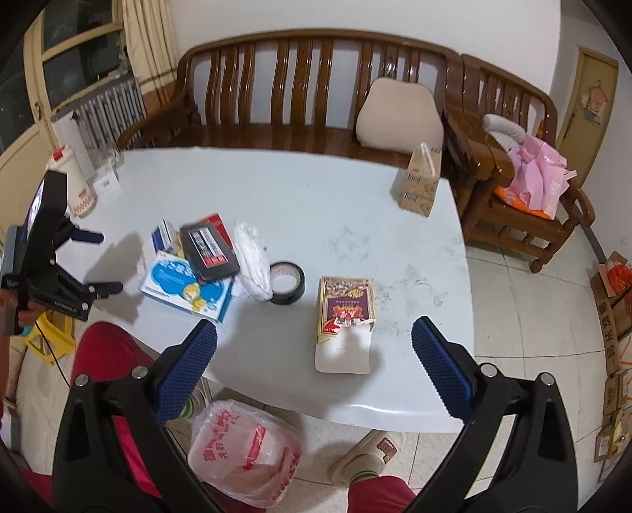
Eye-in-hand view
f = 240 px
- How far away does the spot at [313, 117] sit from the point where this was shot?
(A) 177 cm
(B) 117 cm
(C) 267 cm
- (B) 117 cm
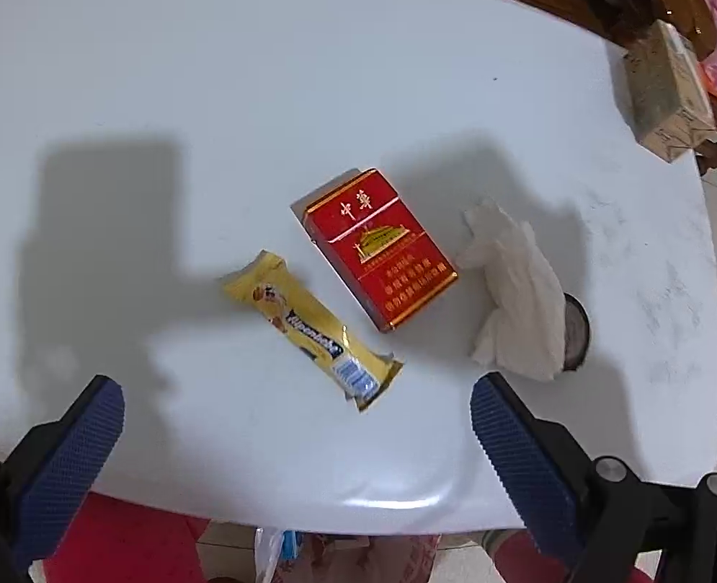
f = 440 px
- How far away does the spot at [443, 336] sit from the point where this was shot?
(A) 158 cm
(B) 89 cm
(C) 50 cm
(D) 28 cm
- (D) 28 cm
